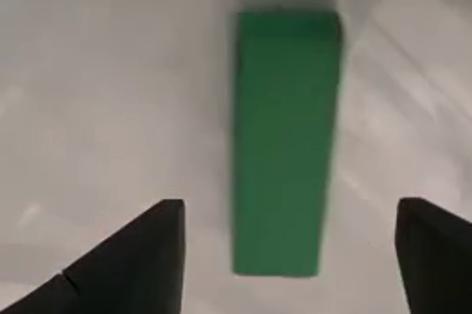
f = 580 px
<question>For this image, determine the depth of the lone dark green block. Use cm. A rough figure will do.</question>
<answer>14 centimetres</answer>
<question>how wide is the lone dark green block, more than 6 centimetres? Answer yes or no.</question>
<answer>No</answer>
